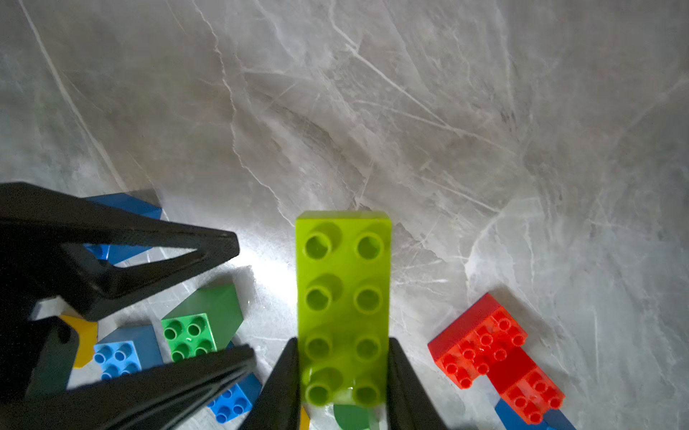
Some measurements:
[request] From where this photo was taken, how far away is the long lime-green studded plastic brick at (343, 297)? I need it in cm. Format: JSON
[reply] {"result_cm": 8}
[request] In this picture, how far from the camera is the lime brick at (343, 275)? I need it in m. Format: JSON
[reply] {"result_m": 0.08}
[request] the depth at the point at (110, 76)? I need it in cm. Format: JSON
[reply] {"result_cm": 17}
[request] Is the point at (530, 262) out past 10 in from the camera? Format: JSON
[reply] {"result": false}
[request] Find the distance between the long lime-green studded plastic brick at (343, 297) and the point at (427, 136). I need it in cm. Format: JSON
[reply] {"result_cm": 13}
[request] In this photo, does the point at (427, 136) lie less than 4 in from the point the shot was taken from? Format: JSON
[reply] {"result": false}
